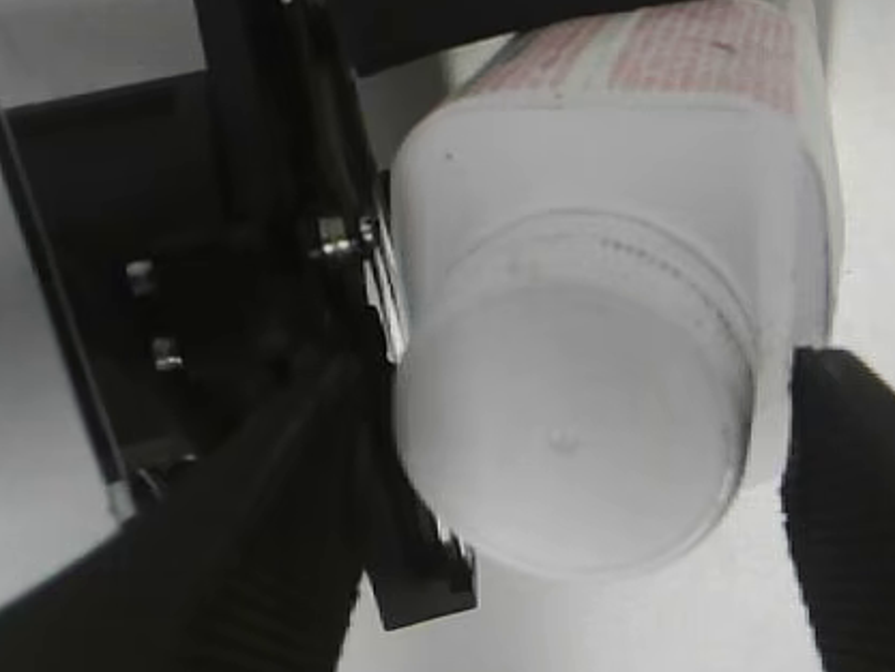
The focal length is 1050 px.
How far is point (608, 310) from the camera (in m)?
0.103
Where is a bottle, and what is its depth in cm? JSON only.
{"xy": [619, 205], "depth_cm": 11.8}
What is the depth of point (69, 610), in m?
0.072
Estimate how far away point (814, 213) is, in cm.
12.5
